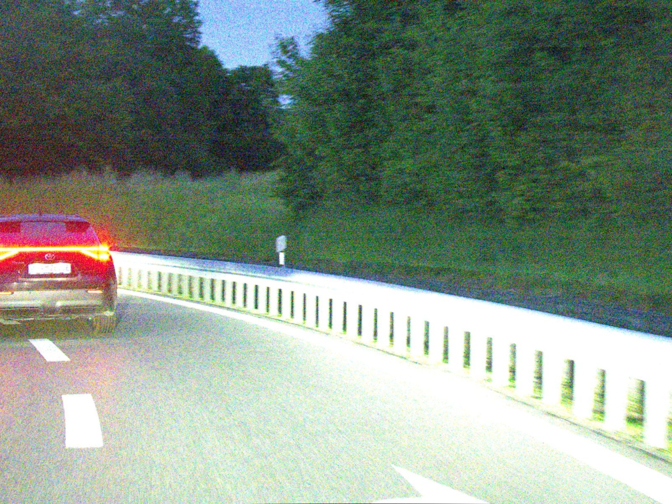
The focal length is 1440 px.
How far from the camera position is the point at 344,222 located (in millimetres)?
26604

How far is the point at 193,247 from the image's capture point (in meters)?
31.7

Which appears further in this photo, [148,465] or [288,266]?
[288,266]

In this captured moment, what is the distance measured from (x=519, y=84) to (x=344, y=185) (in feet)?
24.8

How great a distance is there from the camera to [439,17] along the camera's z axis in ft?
78.5

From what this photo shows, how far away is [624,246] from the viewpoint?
16812 mm

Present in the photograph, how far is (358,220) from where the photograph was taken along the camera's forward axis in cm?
2597

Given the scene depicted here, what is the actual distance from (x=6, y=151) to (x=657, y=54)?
43.4 m

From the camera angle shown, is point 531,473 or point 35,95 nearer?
point 531,473

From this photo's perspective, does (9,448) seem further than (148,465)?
Yes

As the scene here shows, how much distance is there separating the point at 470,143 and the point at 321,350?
6.10 metres

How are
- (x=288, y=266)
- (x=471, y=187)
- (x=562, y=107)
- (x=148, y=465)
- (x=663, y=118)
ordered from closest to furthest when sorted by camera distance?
(x=148, y=465) < (x=663, y=118) < (x=562, y=107) < (x=471, y=187) < (x=288, y=266)

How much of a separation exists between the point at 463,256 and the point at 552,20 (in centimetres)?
351

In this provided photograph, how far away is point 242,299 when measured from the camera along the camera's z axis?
24.0 meters

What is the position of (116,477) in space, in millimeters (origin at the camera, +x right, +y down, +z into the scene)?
(-1329, 1357, 8736)

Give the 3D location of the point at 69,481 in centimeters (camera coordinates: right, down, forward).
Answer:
(-160, 136, 866)

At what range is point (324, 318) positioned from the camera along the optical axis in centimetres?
2215

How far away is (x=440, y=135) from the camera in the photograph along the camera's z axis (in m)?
24.1

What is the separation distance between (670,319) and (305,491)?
16.9ft

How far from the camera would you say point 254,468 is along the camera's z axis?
897 centimetres

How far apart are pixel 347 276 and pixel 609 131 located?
4.59 meters

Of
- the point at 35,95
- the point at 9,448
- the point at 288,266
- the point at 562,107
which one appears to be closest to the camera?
the point at 9,448

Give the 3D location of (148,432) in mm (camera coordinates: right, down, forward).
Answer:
(-1367, 1309, 10532)
